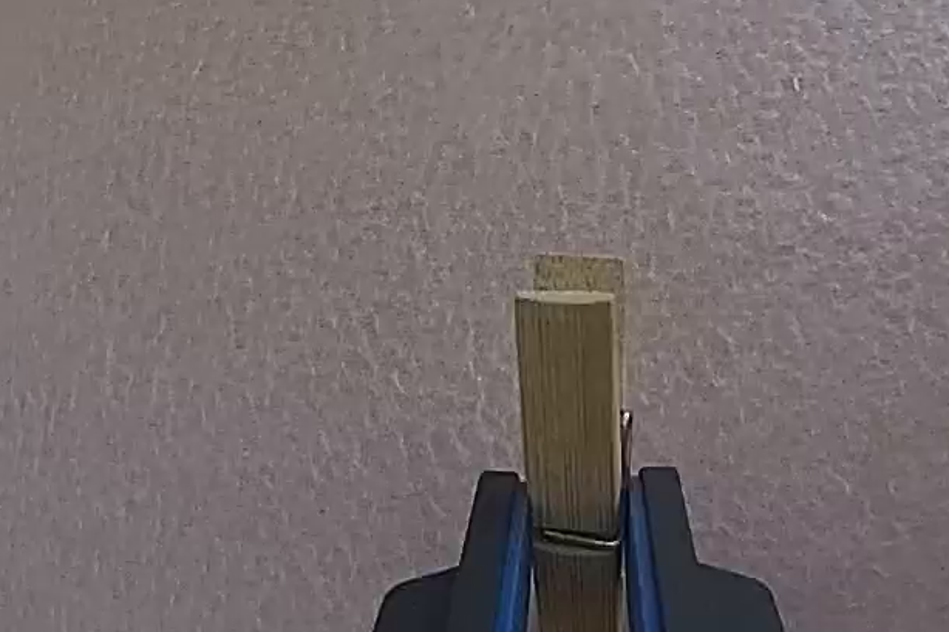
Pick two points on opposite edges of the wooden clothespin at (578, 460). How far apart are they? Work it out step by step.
Physical size ~ 1.2 cm
Edge pixels: (522, 462), (625, 460)
Size in the image = sqrt((625 - 522)**2 + (462 - 460)**2) = 103 px
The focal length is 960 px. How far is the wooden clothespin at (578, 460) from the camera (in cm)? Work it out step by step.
Depth = focal length * physical size / size in the image = 960 * 1.2 / 103 = 11.2 cm
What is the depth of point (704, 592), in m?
0.089
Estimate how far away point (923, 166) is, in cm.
15.4
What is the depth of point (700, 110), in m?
0.163
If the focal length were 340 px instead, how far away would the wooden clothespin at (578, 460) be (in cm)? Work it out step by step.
Depth = focal length * physical size / size in the image = 340 * 1.2 / 103 = 4.0 cm
